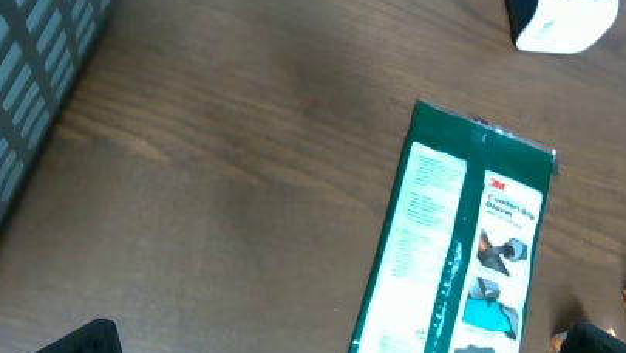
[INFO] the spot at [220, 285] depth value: 376 millimeters
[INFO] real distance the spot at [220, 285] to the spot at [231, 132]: 122 millimeters
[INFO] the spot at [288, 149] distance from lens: 417 millimeters
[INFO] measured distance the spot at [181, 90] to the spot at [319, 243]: 167 millimeters
